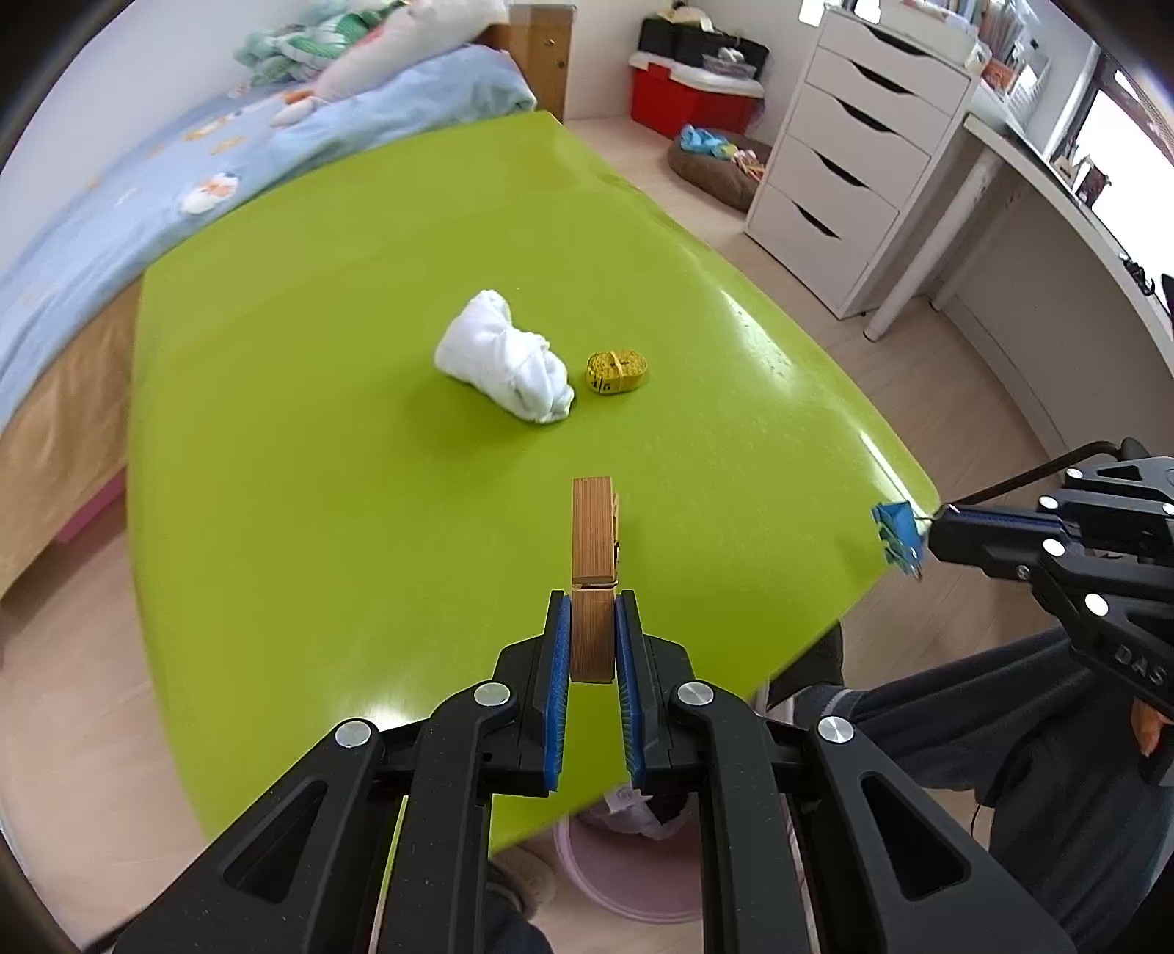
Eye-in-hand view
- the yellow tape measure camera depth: 214 millimeters
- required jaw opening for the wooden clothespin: 13 millimeters
